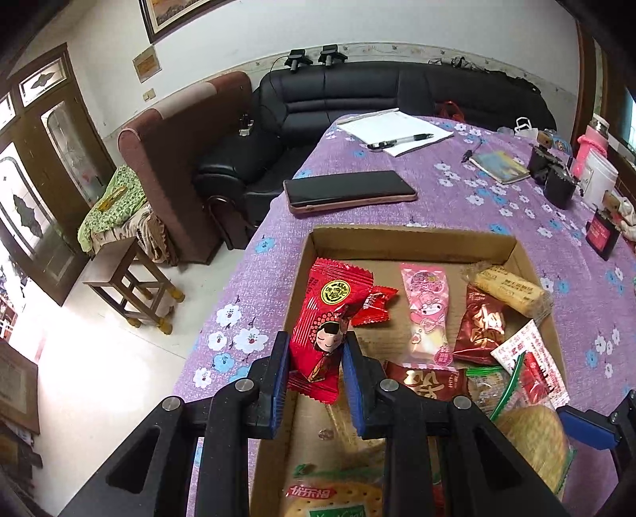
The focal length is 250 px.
Query: For this image, determine the depth of pixel 261,157. Measure in m. Reply in plain English.
Result: Pixel 261,157 sits about 1.102 m away.
Query: What's the depth to pixel 365,104, in m? Reply in plain English.
Result: About 1.049 m from the camera.
Query: If you measured straight from the red candy packet at 324,337 to pixel 245,76 with a ruler, what would you get, in m? Reply in plain English.
Result: ~1.806 m
